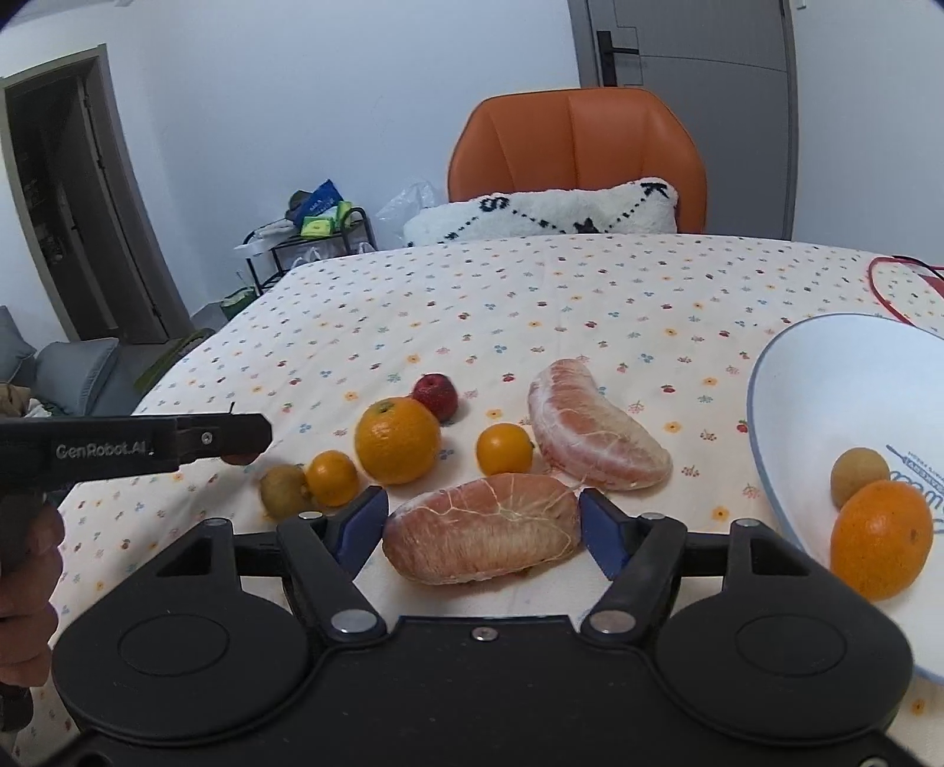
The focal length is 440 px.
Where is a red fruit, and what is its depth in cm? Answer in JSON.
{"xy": [436, 396], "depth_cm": 22.1}
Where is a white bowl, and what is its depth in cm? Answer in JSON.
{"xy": [826, 390], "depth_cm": 17.3}
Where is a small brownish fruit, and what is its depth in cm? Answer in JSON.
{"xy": [858, 475], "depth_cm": 12.1}
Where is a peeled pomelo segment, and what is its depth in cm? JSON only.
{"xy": [480, 535], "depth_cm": 12.7}
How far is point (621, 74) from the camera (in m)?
1.291
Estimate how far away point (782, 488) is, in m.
0.124
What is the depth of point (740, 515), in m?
0.151
